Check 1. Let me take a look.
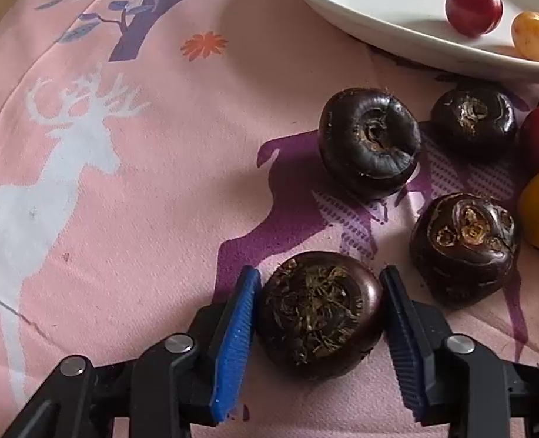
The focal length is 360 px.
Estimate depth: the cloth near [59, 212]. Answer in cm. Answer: 15.5 cm
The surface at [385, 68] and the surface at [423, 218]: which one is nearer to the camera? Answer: the surface at [423, 218]
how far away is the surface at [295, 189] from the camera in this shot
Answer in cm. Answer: 15.3 cm
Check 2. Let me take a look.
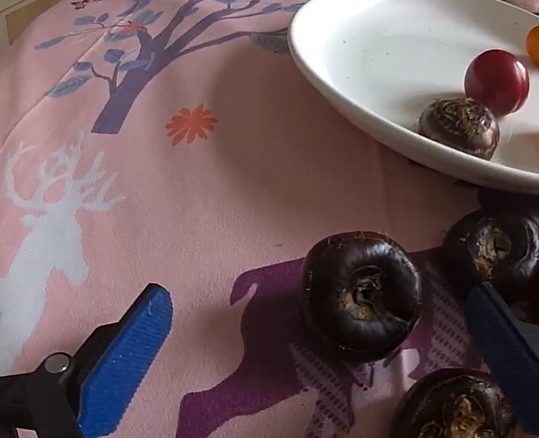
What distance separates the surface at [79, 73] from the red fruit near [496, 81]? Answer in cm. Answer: 31.5 cm
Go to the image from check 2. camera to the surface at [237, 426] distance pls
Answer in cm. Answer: 11.1 cm
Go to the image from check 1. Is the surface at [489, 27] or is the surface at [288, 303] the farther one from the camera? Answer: the surface at [489, 27]
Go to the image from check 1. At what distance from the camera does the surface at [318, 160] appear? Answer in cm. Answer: 16.0 cm
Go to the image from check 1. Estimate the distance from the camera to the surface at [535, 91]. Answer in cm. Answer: 17.8 cm
